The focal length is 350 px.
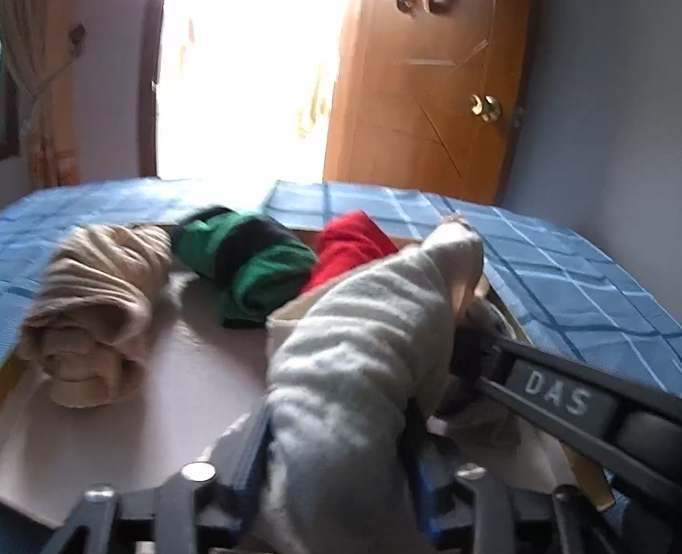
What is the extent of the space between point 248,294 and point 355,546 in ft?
0.479

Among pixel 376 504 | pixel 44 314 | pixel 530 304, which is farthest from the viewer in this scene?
pixel 530 304

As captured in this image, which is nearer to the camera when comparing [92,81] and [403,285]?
[403,285]

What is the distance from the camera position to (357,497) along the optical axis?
0.077 meters

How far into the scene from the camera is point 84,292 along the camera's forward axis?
128 mm

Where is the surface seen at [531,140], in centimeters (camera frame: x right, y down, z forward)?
(47.6, -35.9, 72.2)

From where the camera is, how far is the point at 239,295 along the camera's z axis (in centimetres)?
19.4

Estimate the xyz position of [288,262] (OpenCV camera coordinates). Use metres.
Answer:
(-0.030, -0.008, 0.196)

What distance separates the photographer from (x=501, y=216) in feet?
1.803

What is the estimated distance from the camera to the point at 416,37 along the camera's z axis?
2.810 feet

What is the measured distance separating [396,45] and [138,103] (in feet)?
2.873

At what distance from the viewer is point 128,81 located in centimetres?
86.2

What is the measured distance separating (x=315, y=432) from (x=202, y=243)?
0.169 metres

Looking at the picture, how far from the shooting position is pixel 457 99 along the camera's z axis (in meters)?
0.796

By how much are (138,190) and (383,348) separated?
0.506m

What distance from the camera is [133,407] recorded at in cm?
13.7

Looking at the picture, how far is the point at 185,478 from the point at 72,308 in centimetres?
10.8

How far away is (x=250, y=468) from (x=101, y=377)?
4.32 inches

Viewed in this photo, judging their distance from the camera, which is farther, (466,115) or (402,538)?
(466,115)

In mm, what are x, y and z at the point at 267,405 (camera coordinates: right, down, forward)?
(-22, 38, 96)

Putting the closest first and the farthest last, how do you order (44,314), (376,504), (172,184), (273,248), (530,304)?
1. (376,504)
2. (44,314)
3. (273,248)
4. (530,304)
5. (172,184)

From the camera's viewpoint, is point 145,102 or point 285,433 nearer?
point 285,433

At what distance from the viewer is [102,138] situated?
2.978 feet
